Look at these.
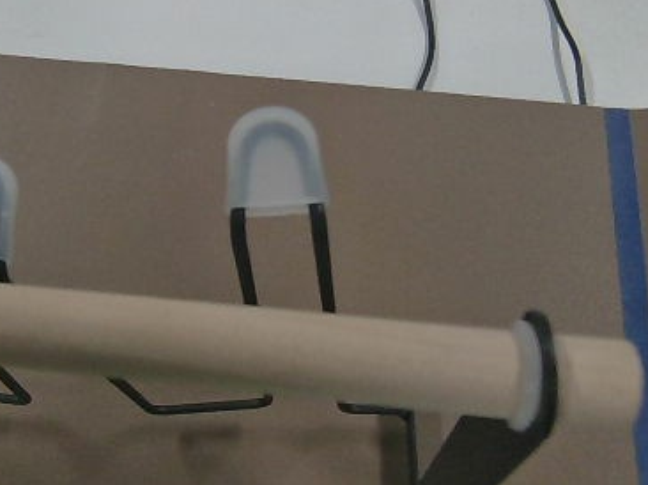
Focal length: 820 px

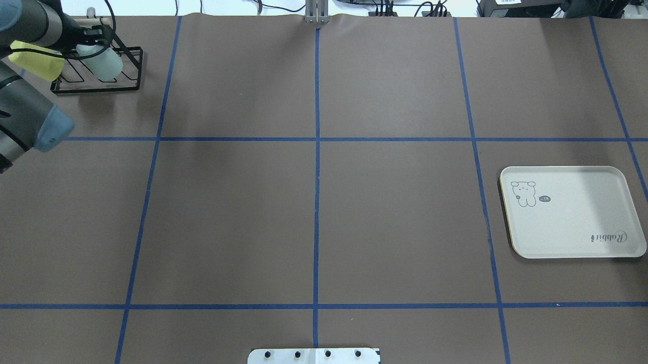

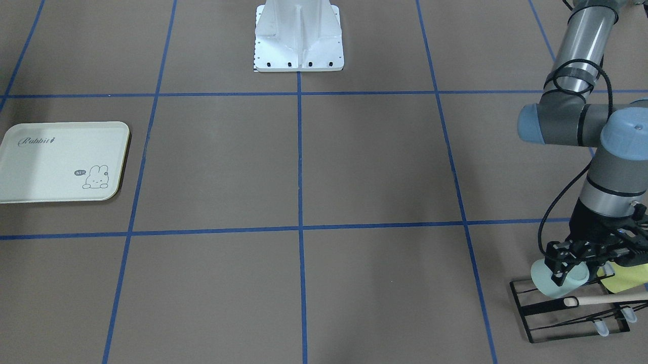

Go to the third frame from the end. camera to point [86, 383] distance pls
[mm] About 310 mm from the camera.
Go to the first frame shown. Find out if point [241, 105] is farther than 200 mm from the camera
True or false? True
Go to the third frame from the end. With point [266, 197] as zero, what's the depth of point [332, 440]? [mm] 136 mm behind.
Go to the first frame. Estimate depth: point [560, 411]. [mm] 132 mm.
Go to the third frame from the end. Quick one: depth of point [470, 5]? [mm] Looks like 542 mm.
